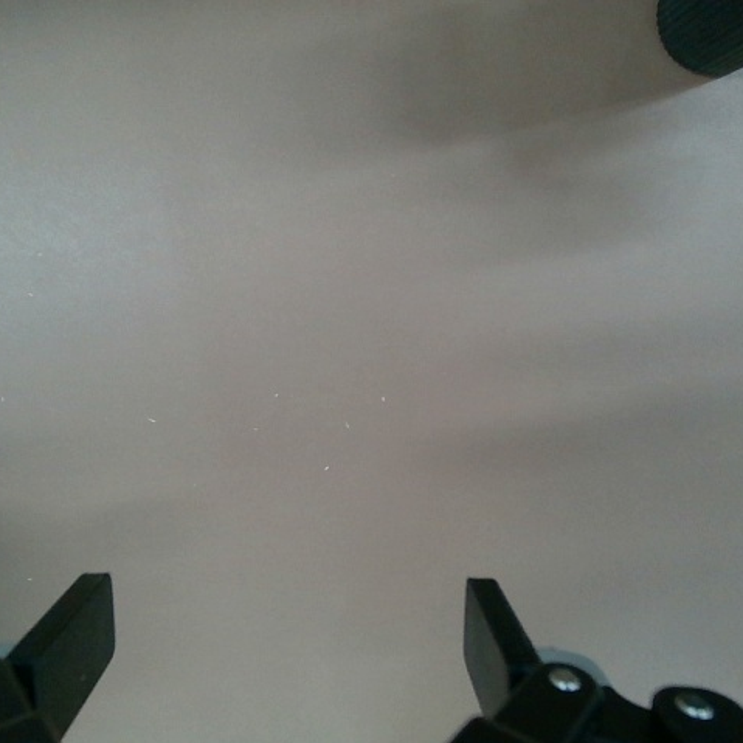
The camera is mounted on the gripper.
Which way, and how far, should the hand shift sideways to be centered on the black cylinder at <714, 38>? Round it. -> right: 0.27 metres
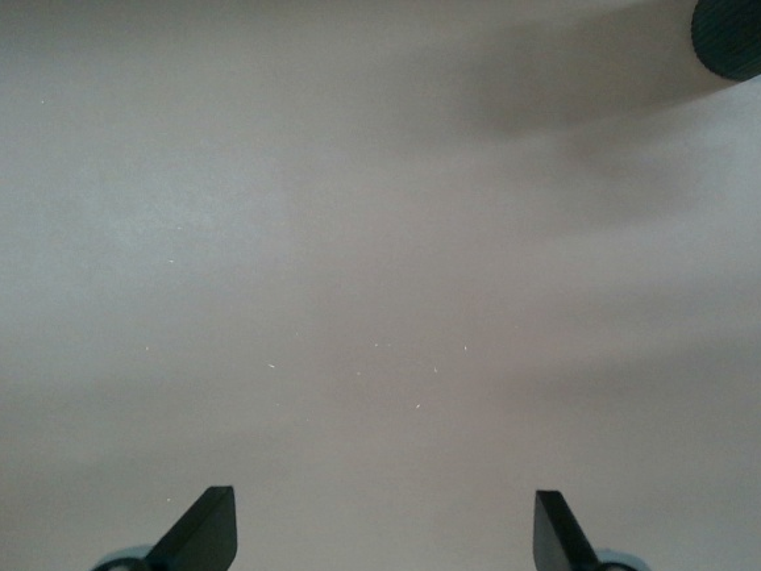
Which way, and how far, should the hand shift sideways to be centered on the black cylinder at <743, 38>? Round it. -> right: 0.26 metres
